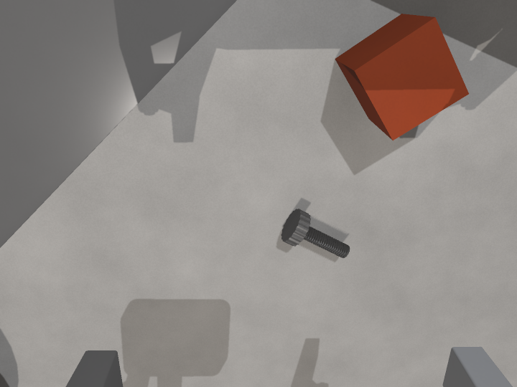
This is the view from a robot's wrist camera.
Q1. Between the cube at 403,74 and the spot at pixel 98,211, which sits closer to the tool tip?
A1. The cube at 403,74.

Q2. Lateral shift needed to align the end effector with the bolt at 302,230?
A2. Right 1.7 centimeters.

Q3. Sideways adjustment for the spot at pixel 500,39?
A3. Right 10.9 centimeters.

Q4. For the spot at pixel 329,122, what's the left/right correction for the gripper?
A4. Right 3.0 centimeters.

